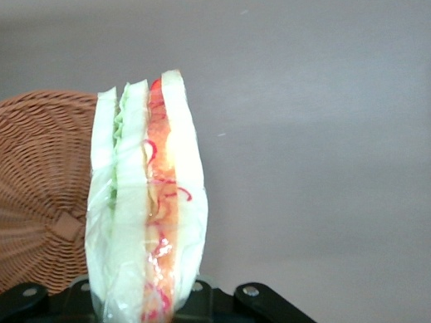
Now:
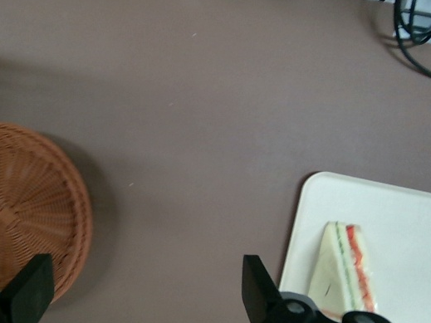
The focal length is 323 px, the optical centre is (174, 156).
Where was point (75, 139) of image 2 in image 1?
hidden
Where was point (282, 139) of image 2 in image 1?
[408, 13]
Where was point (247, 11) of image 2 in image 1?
out of view
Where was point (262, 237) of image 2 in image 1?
[417, 152]
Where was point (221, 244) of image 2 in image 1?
[365, 178]
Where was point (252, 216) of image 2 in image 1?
[395, 128]
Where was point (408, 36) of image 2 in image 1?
out of view
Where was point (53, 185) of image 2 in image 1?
hidden
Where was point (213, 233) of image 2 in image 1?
[351, 167]
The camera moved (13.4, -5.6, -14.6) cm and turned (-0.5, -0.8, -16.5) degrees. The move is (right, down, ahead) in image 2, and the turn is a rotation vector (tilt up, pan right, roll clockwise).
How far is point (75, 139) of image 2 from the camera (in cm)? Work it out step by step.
In image 1: hidden, so can't triangulate
Depth: about 51.8 cm
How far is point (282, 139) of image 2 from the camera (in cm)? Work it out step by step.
In image 1: (408, 13)
Lens distortion: small
Corrected for the turn = (408, 13) rotated by (0.5, 0.8, 16.5) degrees = (448, 82)
Shift in x = 448 - 282 = 166 px
Pixels from centre = 448 - 174 = 274 px
Depth = (focal length * move right - pixels from centre * move ahead) / shift = (323 * 13.4 - 274 * (-14.6)) / 166 = (4328.2 - (-4000.4)) / 166 = 8328.6 / 166 = 50.2 cm
